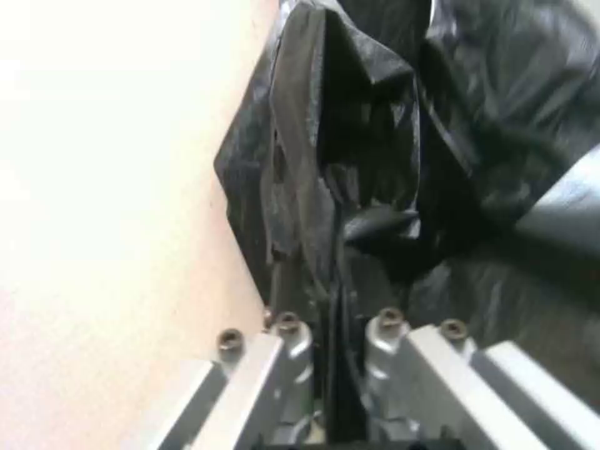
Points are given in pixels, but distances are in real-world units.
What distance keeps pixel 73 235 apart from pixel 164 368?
0.352 ft

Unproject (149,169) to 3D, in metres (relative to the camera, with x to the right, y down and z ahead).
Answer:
(-0.120, -0.036, 0.243)

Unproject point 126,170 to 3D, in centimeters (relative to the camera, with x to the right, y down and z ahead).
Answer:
(-13.6, -3.5, 23.9)

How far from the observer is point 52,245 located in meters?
0.23

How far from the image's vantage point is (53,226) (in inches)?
8.98

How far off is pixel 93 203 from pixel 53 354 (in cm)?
9.5

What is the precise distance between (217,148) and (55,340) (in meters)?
0.17

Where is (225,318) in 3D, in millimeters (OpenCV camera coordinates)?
(-67, 59, 271)

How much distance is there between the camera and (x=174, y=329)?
26.1 cm

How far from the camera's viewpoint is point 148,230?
0.24 meters

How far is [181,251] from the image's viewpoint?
25.3 centimetres

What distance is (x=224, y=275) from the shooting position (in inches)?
10.51

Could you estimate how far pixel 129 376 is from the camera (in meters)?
0.26

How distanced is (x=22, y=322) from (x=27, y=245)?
0.146 feet

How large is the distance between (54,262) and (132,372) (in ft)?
0.29

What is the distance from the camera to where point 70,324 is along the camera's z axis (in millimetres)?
238

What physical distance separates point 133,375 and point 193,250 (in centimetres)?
9.5

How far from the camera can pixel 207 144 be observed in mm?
254
